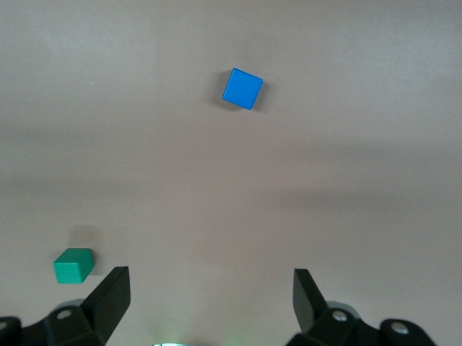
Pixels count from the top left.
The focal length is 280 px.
* **the blue block at x=242, y=88 depth from viewpoint:** 43.2 cm
* **the blue block at x=242, y=88 physical width:** 4.9 cm
* **distance from the blue block at x=242, y=88 to the green cube at x=74, y=264:** 45.3 cm
